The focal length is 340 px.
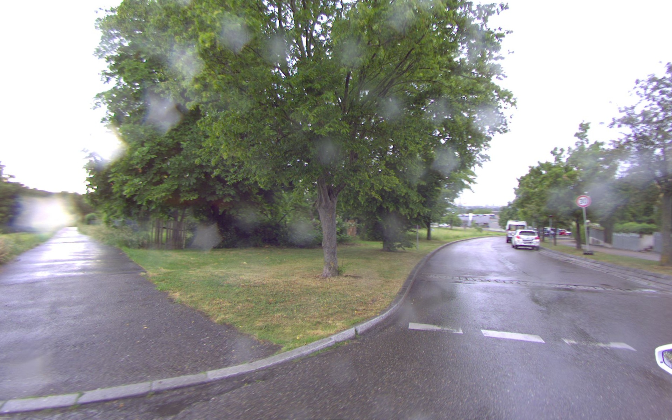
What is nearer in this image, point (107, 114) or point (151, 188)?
point (151, 188)

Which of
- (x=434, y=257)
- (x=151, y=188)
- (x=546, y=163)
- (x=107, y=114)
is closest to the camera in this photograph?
(x=151, y=188)

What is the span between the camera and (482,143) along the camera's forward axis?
16287 millimetres

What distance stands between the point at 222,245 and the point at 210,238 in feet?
5.73

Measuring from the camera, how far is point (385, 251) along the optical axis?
46.2ft

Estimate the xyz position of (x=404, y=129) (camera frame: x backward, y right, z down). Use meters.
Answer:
(-6.30, 1.20, -1.46)

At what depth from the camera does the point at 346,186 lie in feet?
39.0

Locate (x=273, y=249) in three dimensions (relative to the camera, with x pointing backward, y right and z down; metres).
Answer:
(-12.86, -2.44, 1.32)

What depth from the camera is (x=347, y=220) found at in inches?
878

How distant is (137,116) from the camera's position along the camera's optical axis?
1409cm

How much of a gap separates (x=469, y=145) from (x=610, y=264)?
21.9 ft

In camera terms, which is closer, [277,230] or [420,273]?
[420,273]

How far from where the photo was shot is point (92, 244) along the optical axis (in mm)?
11891

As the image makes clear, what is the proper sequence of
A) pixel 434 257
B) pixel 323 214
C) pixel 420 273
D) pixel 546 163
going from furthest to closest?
pixel 546 163
pixel 434 257
pixel 420 273
pixel 323 214

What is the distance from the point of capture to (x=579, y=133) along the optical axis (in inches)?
805

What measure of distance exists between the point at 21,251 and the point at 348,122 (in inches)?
368

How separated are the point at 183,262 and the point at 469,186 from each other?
972 inches

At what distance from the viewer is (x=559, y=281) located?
859 cm

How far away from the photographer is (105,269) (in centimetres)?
694

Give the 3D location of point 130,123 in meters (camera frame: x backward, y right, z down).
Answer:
(-12.36, -7.45, -3.08)

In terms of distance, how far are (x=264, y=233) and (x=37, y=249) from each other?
8.82 m

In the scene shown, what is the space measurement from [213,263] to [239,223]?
751 centimetres

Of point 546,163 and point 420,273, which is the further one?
point 546,163
